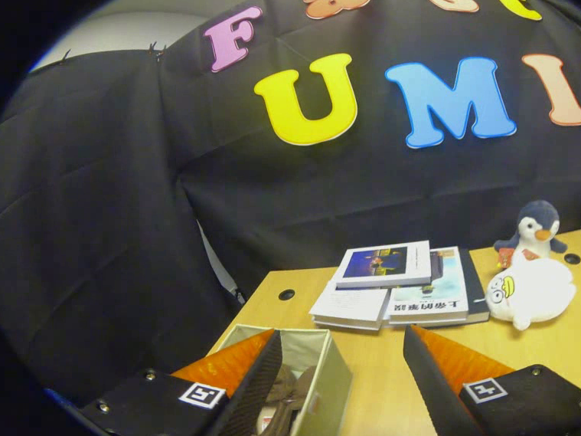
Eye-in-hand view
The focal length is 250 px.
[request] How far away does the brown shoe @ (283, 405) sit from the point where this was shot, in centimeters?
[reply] Approximately 31.9 centimeters.
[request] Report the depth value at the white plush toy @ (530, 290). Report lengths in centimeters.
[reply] Approximately 27.9 centimeters.
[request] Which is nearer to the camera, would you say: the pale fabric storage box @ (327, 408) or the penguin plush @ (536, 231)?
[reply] The pale fabric storage box.
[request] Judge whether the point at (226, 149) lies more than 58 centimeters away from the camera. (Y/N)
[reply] Y.
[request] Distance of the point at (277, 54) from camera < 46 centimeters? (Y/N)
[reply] N.
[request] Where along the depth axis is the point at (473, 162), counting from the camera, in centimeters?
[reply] Approximately 58.1 centimeters.
